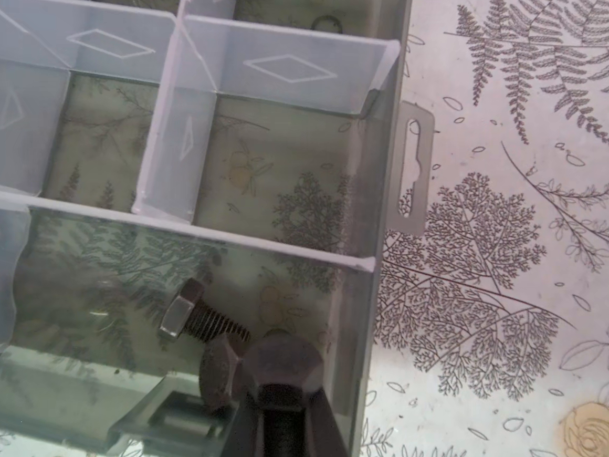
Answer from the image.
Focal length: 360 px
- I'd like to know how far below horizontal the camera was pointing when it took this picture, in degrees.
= 85
